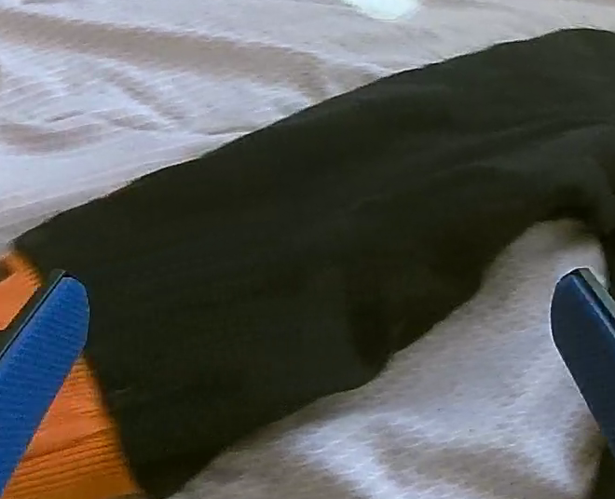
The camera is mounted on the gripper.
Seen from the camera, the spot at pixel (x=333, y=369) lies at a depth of 171 millimeters.
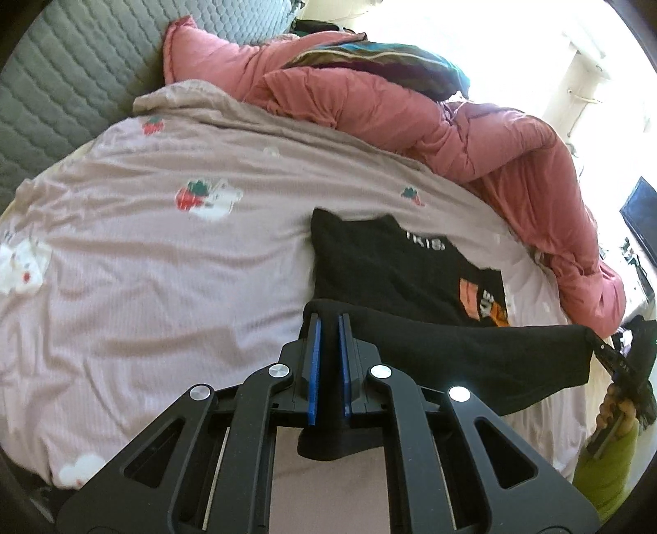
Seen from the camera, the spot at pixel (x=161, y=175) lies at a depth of 304 millimeters.
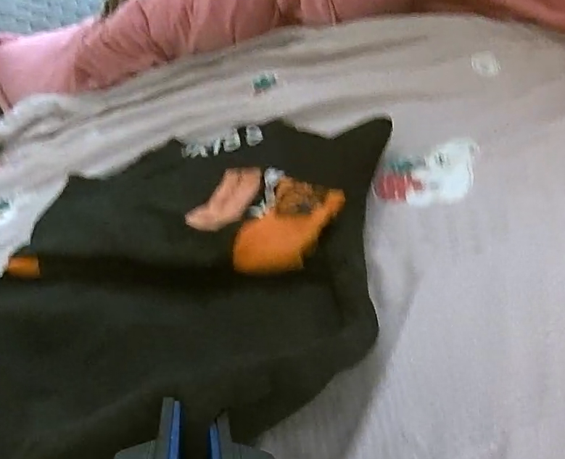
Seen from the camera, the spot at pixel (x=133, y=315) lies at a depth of 279 millimeters.
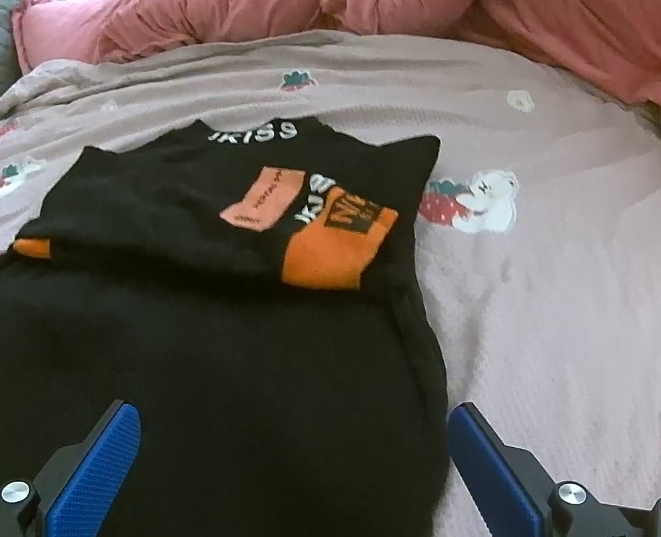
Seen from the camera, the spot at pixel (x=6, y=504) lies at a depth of 52 millimeters.
